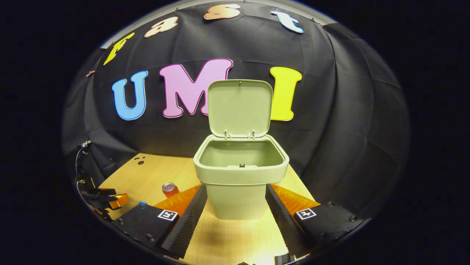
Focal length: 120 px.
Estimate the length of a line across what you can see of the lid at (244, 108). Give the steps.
True size: about 18.9 cm
Opposite edges: (208, 108), (271, 108)
Apparent size = 271 - 208 = 63 px
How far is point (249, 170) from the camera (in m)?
0.194
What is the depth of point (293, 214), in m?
0.068
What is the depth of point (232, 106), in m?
0.337
